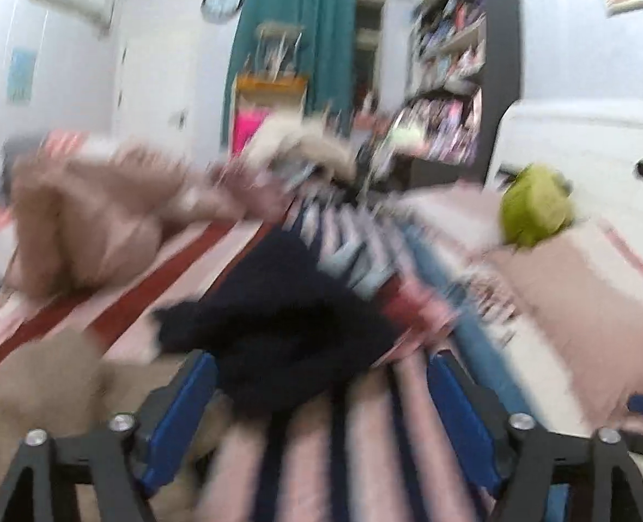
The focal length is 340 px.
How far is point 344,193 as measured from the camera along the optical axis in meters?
2.05

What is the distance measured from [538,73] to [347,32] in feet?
6.33

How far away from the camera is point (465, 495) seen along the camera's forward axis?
0.24 metres

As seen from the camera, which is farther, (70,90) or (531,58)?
(70,90)

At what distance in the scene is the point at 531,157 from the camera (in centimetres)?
115.9

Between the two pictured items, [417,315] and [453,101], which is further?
[453,101]

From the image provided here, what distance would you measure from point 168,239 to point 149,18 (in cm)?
313.0

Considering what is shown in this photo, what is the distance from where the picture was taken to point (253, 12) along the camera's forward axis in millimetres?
2393

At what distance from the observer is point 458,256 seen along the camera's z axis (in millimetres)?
931

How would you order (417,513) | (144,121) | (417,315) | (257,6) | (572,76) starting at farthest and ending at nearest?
(144,121) → (257,6) → (572,76) → (417,315) → (417,513)

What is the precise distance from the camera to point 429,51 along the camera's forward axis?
2.06 m

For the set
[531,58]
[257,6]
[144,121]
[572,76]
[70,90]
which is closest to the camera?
[572,76]

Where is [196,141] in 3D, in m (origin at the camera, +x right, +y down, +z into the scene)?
(-1.191, -1.142, 2.890)

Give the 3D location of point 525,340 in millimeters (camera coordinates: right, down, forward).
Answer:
(372, 145, 518)

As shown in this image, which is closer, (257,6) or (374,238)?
(374,238)

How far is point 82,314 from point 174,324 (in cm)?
20.0

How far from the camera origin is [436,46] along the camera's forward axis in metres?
1.91

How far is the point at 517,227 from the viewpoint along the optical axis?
80.9cm

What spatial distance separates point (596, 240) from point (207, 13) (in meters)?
3.45

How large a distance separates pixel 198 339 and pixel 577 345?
0.58m

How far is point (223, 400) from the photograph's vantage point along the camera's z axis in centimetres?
34.8

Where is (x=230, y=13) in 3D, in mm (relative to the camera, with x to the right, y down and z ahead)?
(-868, -2354, 2455)

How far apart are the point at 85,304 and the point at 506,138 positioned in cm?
170.4
